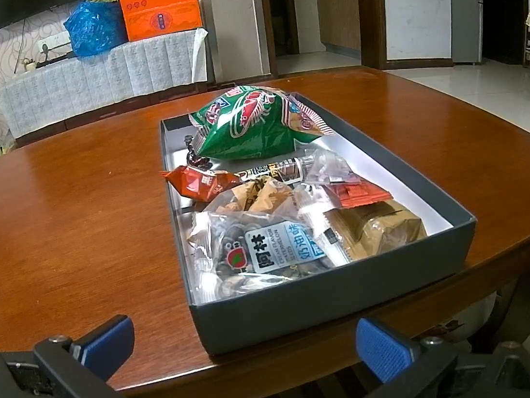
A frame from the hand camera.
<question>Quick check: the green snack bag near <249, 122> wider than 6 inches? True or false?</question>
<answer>false</answer>
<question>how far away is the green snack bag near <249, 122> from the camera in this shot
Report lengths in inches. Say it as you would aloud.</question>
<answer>thirteen inches</answer>
